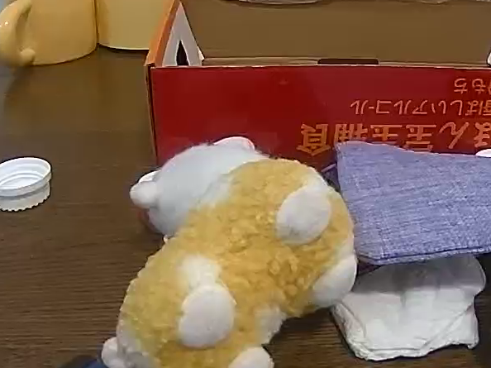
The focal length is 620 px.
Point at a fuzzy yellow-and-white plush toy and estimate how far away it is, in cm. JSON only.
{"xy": [234, 277], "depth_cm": 21.0}
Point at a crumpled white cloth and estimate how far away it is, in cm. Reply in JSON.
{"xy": [411, 313], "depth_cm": 25.6}
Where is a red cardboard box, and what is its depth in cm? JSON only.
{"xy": [390, 107], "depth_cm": 36.0}
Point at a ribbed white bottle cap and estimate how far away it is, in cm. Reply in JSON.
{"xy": [17, 182], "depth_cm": 32.8}
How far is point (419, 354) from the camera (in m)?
0.24
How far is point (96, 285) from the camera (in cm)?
27.9
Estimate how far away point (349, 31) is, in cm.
55.7
